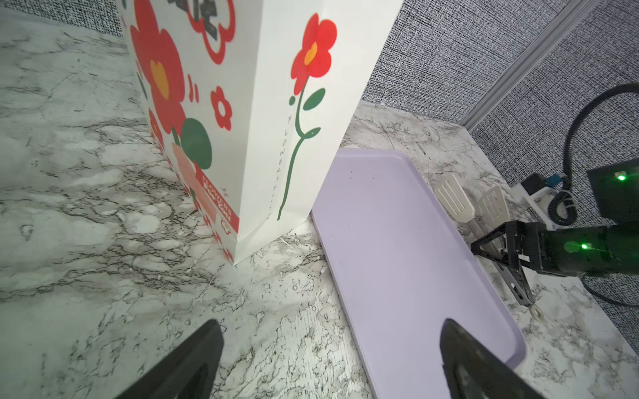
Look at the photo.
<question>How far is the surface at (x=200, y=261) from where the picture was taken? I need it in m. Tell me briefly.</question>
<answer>From the viewpoint of this photo, the surface at (x=200, y=261) is 0.237 m away.</answer>
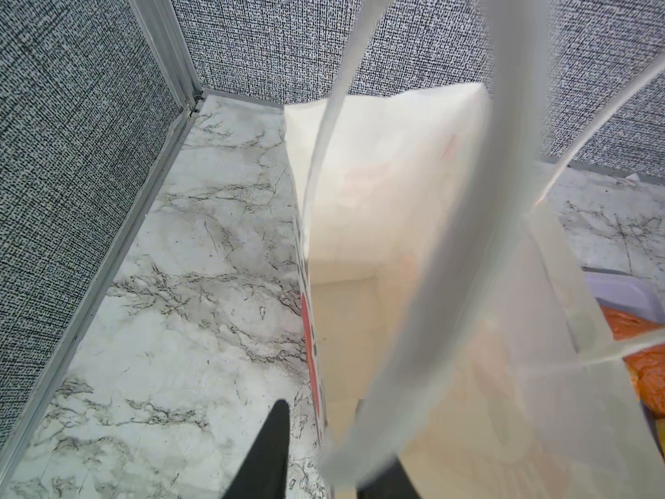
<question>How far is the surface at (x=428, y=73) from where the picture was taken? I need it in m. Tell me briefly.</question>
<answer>From the viewpoint of this photo, the surface at (x=428, y=73) is 0.459 m away.</answer>
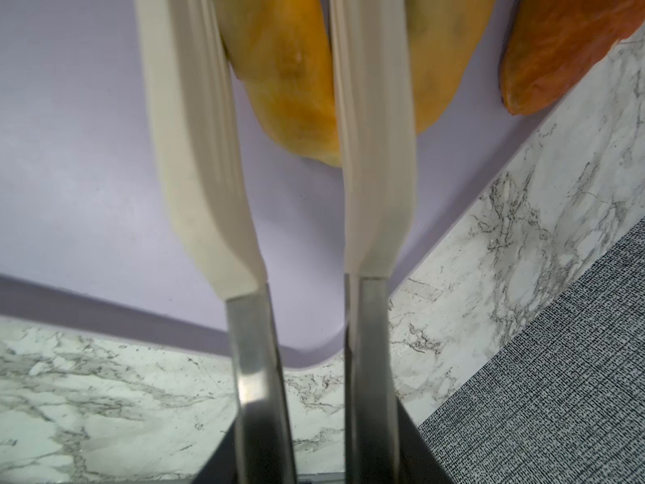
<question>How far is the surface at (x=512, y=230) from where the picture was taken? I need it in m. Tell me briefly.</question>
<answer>From the viewpoint of this photo, the surface at (x=512, y=230) is 0.248 m away.</answer>
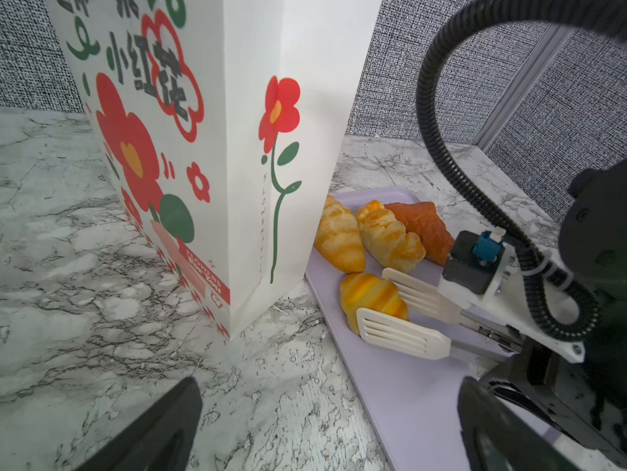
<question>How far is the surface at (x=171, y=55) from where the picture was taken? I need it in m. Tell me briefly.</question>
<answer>From the viewpoint of this photo, the surface at (x=171, y=55) is 0.118 m away.</answer>
